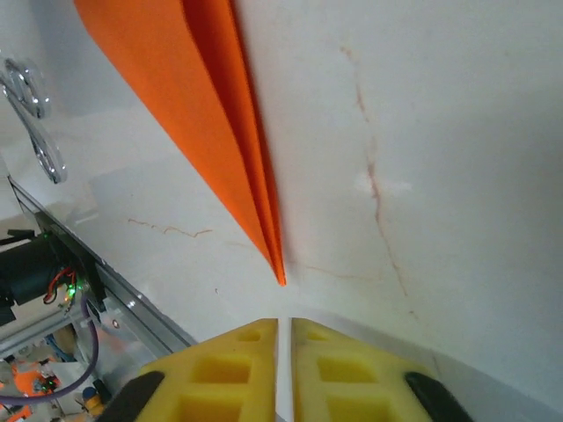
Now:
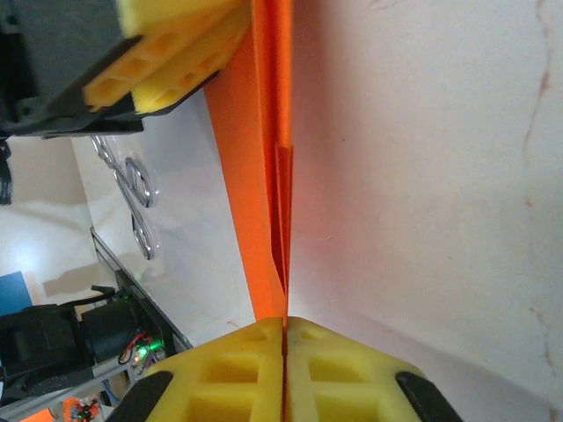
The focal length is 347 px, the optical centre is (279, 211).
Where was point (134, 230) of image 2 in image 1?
[36, 154]
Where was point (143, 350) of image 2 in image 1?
[72, 290]
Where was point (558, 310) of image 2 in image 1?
[360, 37]
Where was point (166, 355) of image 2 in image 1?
[92, 289]
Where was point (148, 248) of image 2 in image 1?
[52, 170]
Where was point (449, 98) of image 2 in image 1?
out of view
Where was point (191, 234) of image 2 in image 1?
[80, 132]
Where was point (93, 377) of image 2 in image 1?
[15, 318]
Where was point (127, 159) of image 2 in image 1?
[7, 62]
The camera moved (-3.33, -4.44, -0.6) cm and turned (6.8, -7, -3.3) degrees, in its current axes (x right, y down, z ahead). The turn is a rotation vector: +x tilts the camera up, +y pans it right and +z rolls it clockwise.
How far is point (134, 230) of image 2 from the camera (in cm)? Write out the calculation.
Same point in image 1: (36, 154)
Lens distortion: small
Without the rotation = (36, 154) rotated by (-6.8, 7, 3.3) degrees = (99, 187)
Parallax in y = 187 - 230 = -43 px
Pixels from centre = 187 - 211 = -24 px
Depth = (focal length * move down - pixels from centre * move ahead) / parallax = (347 * (-4.44) - (-24) * (-0.6)) / (-43) = (-1540.68 - 14.4) / (-43) = -1555.08 / (-43) = 36.2 cm
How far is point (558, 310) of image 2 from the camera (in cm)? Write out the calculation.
Same point in image 1: (360, 37)
Lens distortion: small
Without the rotation = (360, 37) rotated by (-6.8, 7, 3.3) degrees = (410, 86)
Parallax in y = 86 - 310 = -224 px
Pixels from centre = 86 - 211 = -125 px
Depth = (focal length * move down - pixels from centre * move ahead) / parallax = (347 * (-4.44) - (-125) * (-0.6)) / (-224) = (-1540.68 - 75) / (-224) = -1615.68 / (-224) = 7.2 cm
